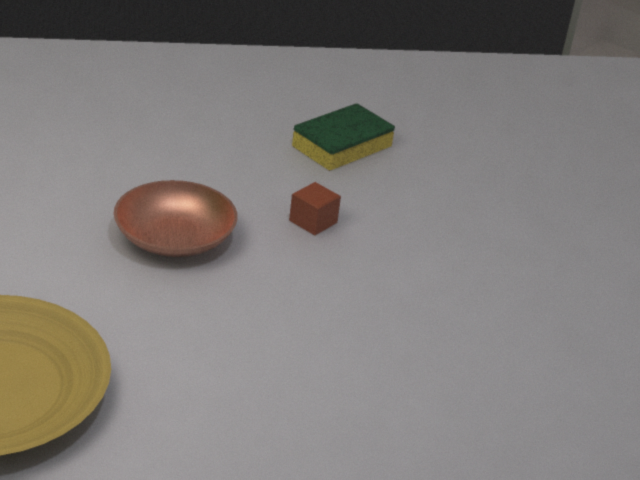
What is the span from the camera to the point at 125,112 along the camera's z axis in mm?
1266

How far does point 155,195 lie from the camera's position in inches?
43.78

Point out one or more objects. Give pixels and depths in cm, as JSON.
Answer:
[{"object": "bowl", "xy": [175, 217], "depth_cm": 110.8}, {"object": "sponge", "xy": [343, 136], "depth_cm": 122.1}]

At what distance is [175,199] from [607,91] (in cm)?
59.1

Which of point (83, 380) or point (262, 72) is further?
point (262, 72)

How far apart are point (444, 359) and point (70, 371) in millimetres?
305

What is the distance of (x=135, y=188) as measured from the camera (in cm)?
110.0

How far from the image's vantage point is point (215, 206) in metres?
1.108

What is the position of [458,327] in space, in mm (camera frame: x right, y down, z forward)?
(120, 76, 1024)

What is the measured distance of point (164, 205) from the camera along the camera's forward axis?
1.113 meters

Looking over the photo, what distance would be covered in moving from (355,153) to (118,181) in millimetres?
245

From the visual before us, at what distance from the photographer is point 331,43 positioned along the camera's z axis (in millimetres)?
3234

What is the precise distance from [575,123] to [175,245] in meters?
0.525

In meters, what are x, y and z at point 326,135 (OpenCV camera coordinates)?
(0.007, -0.107, 1.219)

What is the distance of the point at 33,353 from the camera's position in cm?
93.4

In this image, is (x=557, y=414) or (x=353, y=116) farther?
(x=353, y=116)

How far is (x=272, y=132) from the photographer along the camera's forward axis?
49.77 inches

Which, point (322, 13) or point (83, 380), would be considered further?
point (322, 13)
